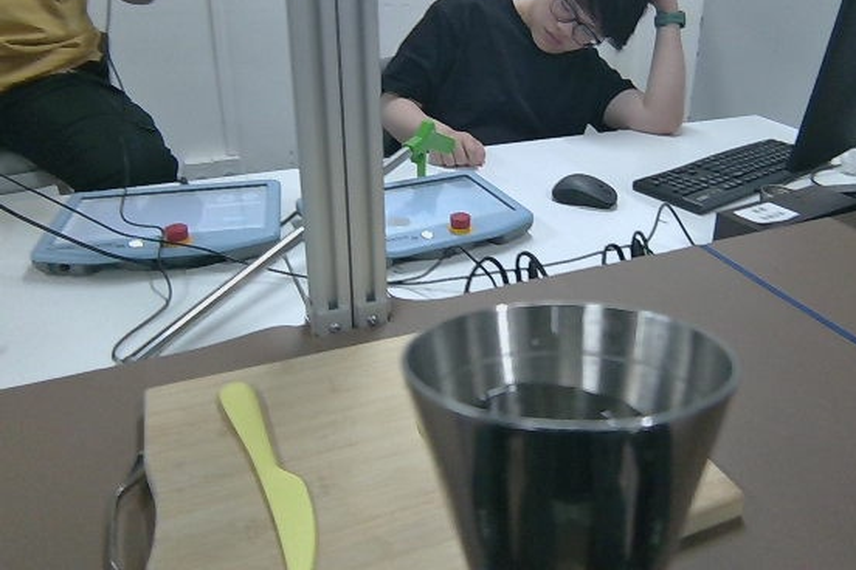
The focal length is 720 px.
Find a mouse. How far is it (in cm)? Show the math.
Location: (577, 189)
Edge pixels: (554, 186), (616, 194)
Apparent size = sqrt((616 - 554)^2 + (194 - 186)^2) = 63 px
Physical size: about 10.0 cm
Distance = focal length * physical size / apparent size = 720 * 10.0 / 63 = 114.3 cm
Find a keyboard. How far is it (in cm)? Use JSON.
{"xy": [707, 183], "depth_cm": 122.7}
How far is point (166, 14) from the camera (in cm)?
216.8
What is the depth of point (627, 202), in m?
1.186
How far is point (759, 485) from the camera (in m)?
0.465
